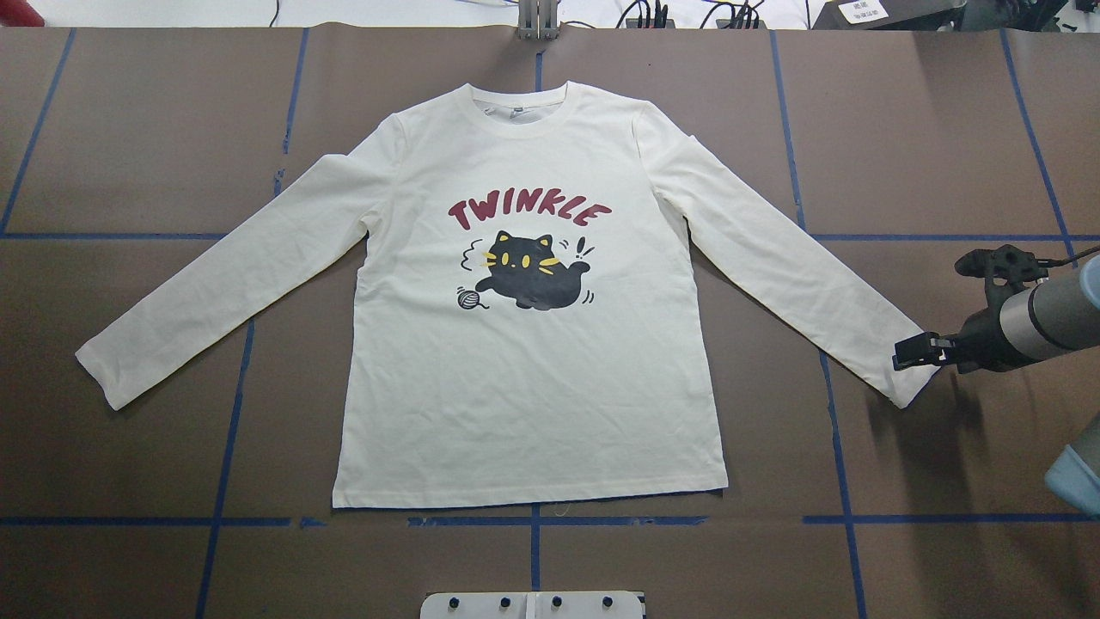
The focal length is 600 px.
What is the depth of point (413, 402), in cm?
80.7
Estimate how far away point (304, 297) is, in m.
0.860
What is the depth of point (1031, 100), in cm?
100.5
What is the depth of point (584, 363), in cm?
82.8
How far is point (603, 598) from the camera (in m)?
0.719
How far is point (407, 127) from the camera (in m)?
0.956
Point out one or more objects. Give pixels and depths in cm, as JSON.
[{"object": "red cylinder bottle", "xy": [13, 13], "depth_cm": 110.9}, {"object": "aluminium frame post", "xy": [538, 20], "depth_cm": 99.0}, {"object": "black power adapter brick", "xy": [922, 15], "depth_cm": 113.3}]
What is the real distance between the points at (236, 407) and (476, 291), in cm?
35.5
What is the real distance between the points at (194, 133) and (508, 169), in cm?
50.7
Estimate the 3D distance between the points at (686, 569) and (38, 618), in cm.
77.3
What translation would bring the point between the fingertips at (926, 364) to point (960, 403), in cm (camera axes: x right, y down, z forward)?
5.0, 5.3, 0.7
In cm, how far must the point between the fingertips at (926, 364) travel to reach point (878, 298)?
11.1
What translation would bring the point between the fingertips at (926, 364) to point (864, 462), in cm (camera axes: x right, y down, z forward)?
-9.6, 12.6, -2.3
